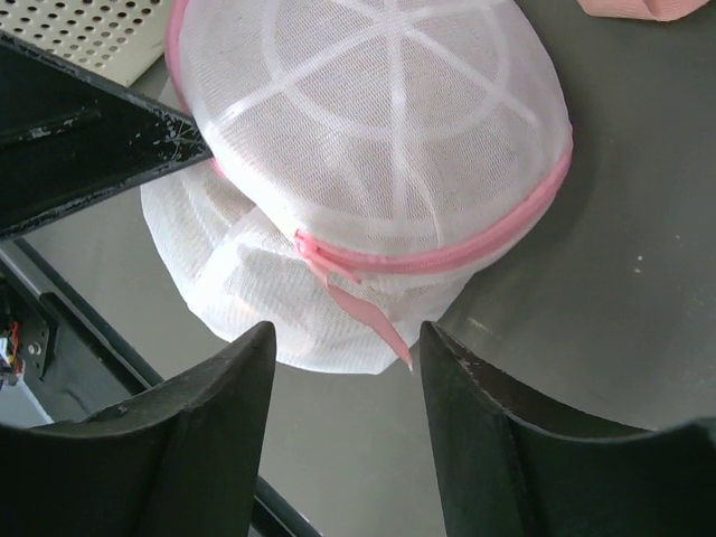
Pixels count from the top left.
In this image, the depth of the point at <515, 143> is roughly 16.2 cm.
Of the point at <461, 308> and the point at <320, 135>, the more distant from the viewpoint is the point at <461, 308>.
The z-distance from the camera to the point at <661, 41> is 17.0 cm.
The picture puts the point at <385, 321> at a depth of 17.5 cm.
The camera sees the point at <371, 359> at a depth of 20.3 cm.
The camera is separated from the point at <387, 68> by 15.4 cm.
